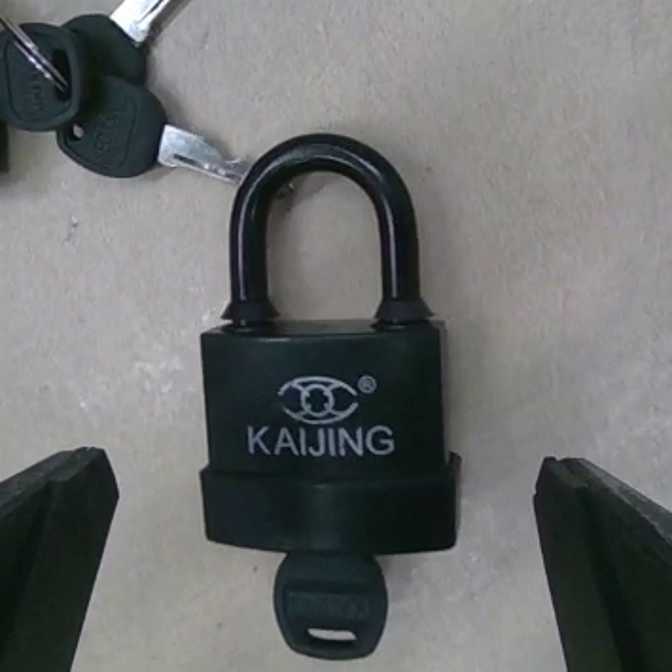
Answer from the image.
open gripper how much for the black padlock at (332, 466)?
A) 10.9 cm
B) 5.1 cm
B

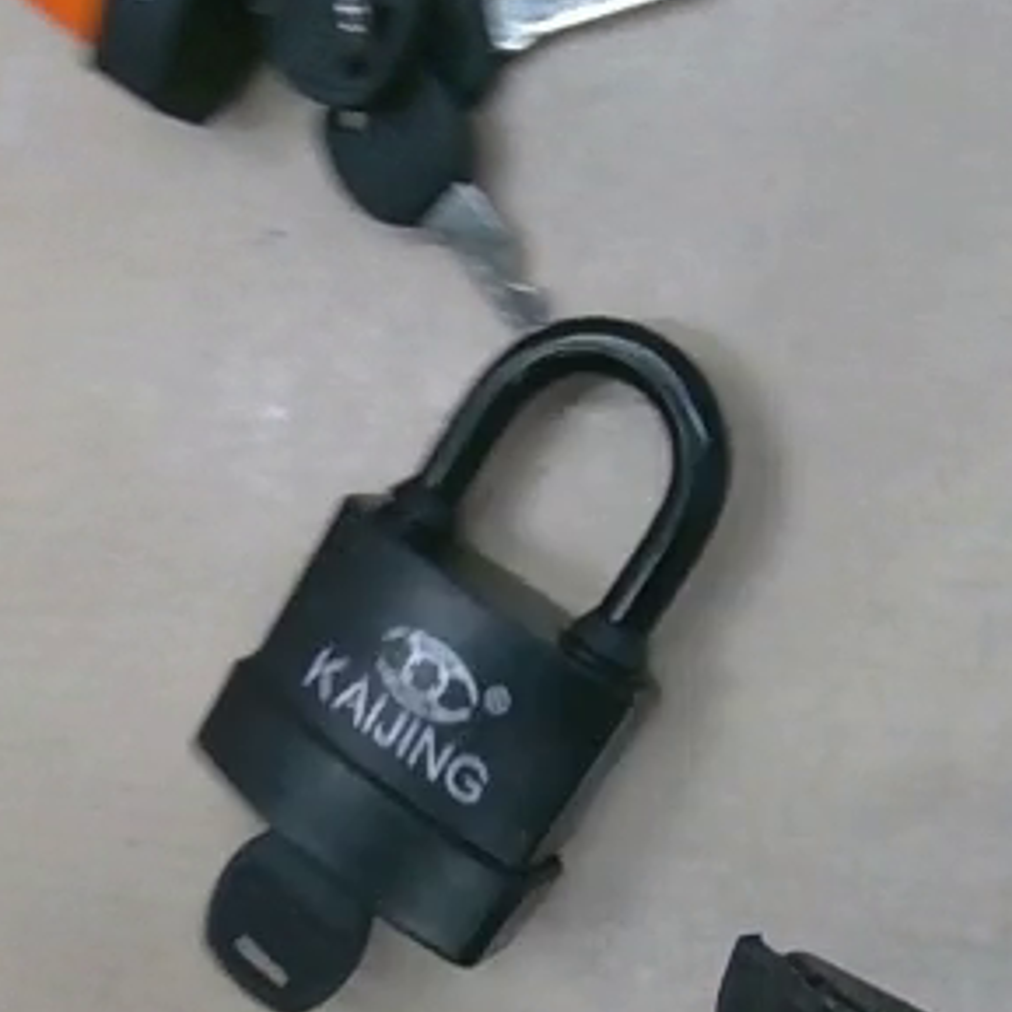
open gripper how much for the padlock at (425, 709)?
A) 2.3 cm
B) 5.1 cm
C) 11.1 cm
B

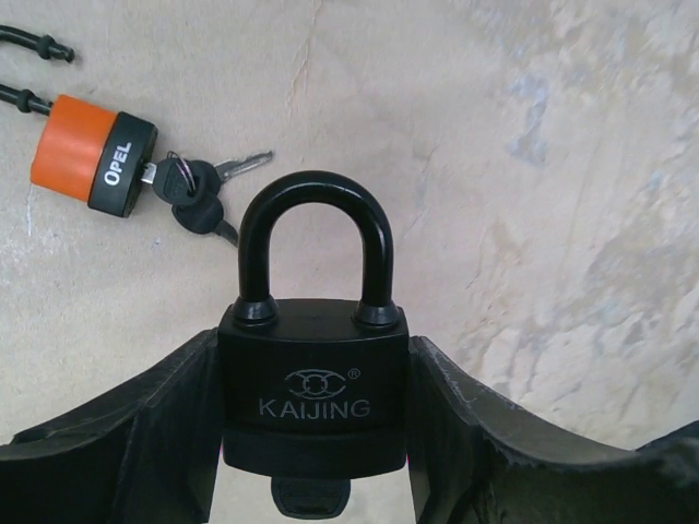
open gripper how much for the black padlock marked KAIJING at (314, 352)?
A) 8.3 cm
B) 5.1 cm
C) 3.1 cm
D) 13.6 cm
B

